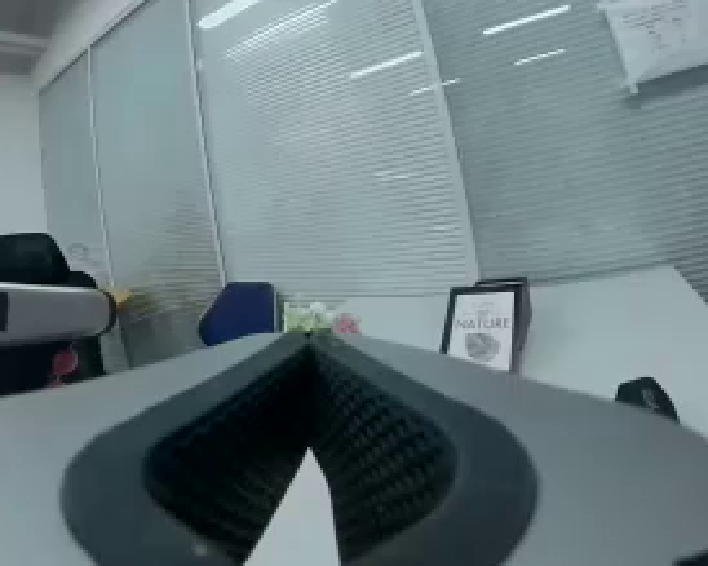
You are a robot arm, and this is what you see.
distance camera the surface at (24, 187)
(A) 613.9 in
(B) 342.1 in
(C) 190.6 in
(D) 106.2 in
(D) 106.2 in

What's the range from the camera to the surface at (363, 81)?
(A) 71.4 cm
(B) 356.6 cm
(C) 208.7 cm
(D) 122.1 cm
(D) 122.1 cm

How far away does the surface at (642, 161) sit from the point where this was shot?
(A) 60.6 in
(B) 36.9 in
(B) 36.9 in

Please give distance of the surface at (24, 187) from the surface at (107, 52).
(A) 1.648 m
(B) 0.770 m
(A) 1.648 m

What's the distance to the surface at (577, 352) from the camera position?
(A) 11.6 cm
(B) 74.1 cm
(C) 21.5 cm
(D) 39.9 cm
(B) 74.1 cm

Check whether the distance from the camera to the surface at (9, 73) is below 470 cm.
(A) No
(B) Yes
(B) Yes

